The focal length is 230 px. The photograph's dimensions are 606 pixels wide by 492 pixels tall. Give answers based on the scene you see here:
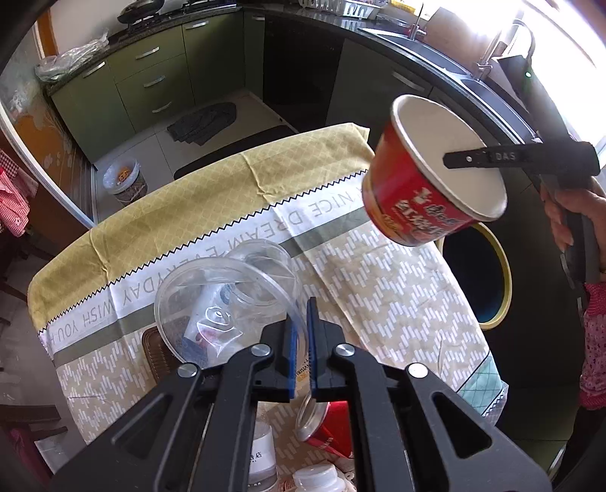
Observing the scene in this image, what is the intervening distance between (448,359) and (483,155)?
0.235 meters

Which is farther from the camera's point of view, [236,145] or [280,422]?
[236,145]

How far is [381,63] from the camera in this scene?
57.5 centimetres

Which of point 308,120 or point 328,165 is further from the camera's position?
point 308,120

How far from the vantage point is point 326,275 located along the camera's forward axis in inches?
10.01

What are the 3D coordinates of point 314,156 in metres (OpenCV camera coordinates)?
(0.020, -0.132, 0.318)

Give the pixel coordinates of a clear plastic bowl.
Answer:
(227, 299)

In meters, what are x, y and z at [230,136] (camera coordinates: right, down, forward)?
(-0.445, -0.714, 1.318)

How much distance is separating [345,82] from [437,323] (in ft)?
3.045

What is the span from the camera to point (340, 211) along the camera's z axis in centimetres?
29.1

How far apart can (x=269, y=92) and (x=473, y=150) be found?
1474 mm

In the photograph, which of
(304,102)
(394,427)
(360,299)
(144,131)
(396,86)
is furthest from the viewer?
(144,131)

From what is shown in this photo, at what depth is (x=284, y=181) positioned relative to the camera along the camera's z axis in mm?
299

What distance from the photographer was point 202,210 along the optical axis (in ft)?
0.886

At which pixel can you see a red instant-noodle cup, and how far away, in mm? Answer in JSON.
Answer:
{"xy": [428, 178], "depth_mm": 124}

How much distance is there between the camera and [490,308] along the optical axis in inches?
12.99

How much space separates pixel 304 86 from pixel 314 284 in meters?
1.119

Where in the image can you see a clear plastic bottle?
(261, 447)

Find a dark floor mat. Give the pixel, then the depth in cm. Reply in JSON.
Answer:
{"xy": [205, 121], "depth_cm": 135.4}

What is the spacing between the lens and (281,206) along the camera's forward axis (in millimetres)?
284

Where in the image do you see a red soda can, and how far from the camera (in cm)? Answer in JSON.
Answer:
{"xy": [326, 428], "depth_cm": 14.1}

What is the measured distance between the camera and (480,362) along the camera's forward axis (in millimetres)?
222
